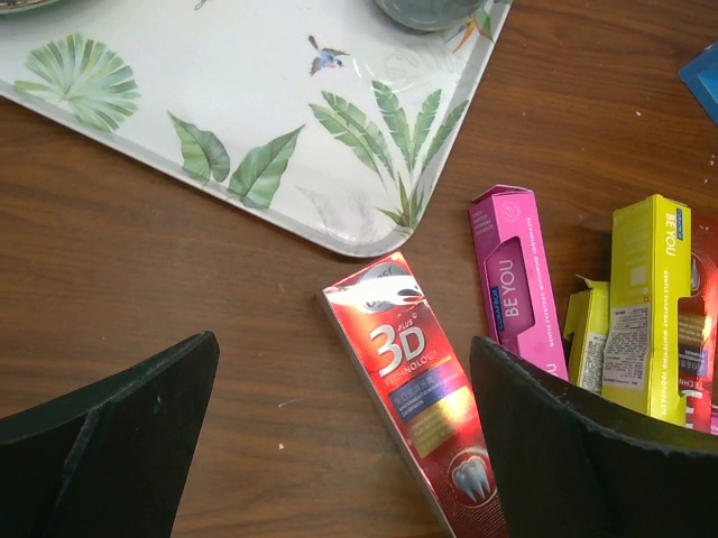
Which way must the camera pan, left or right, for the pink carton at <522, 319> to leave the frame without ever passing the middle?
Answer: left
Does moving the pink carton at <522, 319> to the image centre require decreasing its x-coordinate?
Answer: yes
